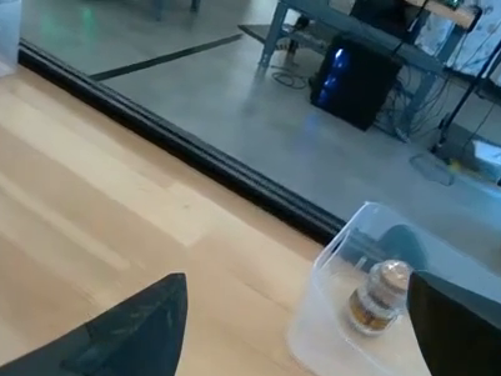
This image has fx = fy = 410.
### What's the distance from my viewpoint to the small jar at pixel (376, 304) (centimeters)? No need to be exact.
33 centimeters

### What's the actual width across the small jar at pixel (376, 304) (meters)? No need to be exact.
0.04 meters

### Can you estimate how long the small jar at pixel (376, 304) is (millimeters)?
70 millimeters

